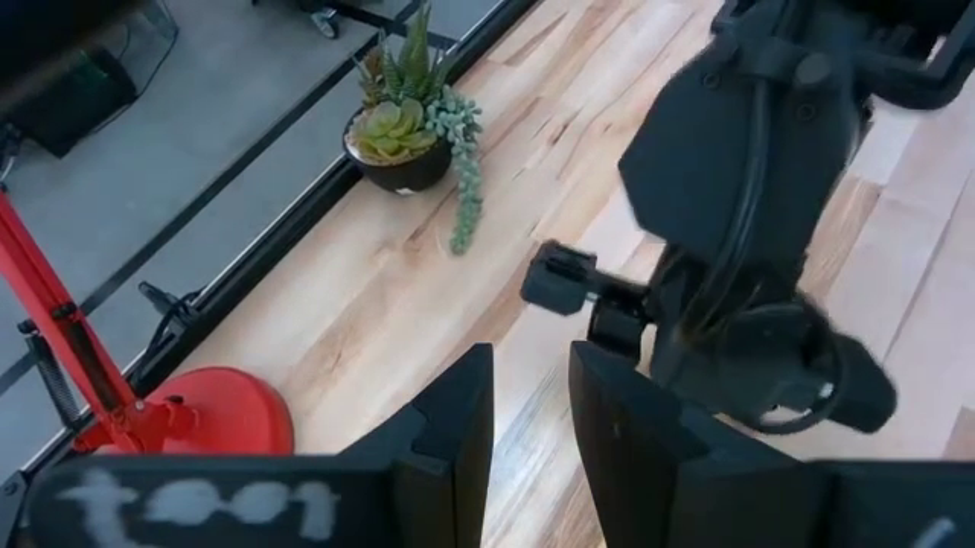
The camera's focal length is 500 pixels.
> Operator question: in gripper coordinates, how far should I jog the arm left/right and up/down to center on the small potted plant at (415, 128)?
It's 3.0 in left and 1.3 in up in the gripper's frame.
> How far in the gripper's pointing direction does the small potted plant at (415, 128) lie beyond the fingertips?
I'd say 13.3 in.
